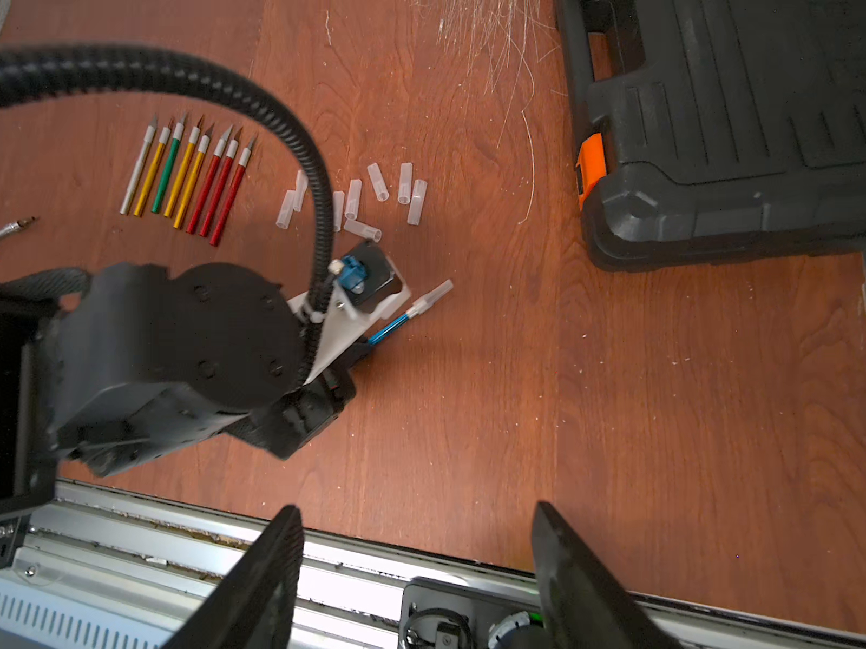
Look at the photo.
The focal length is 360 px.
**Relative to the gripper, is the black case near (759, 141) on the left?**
no

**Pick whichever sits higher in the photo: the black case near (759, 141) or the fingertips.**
the black case near (759, 141)

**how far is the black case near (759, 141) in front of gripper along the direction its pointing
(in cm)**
approx. 20.2 cm

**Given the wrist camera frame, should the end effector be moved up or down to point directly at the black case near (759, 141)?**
up

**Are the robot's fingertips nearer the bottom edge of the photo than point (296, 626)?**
no

